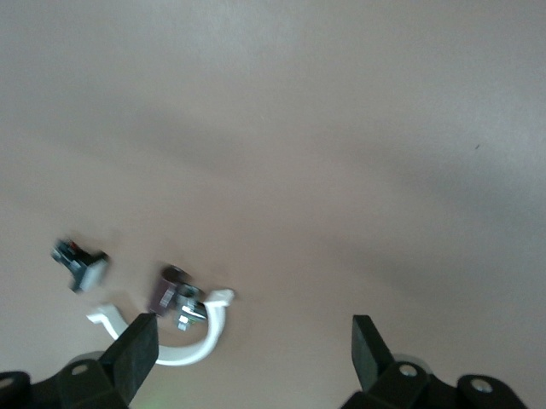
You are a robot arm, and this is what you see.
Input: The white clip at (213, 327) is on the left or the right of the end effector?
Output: Left.
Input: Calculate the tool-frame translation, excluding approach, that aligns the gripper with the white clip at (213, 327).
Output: Left by 6.5 cm; down by 10.4 cm.
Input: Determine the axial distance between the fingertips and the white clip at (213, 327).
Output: ~22.8 cm.
